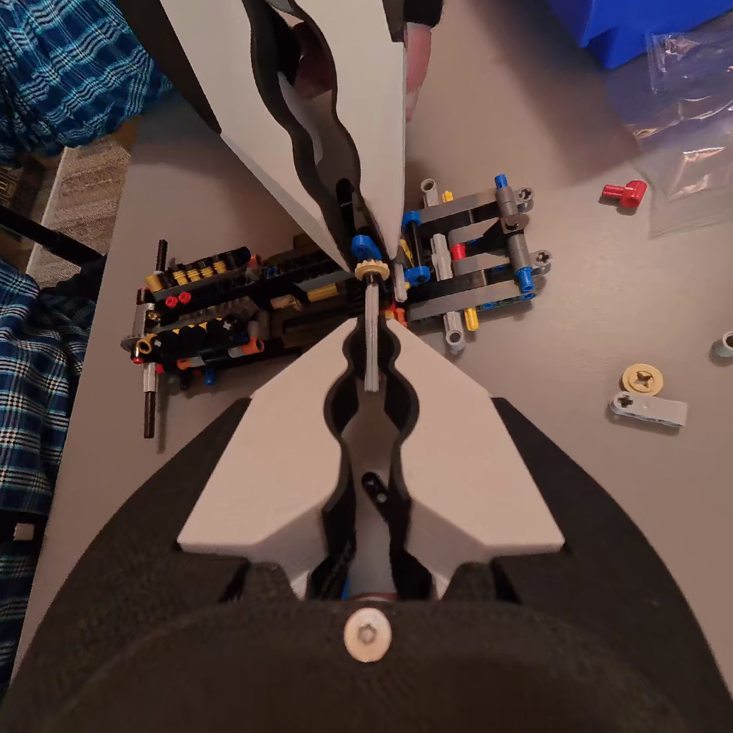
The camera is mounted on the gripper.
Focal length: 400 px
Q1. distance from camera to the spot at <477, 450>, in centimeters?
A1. 8.1 centimeters

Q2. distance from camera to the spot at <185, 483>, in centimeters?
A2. 7.4 centimeters

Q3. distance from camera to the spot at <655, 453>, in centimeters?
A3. 14.3 centimeters

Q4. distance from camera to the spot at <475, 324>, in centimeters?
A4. 17.0 centimeters

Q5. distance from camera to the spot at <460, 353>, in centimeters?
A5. 17.7 centimeters

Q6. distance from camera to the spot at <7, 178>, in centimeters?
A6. 165.3 centimeters

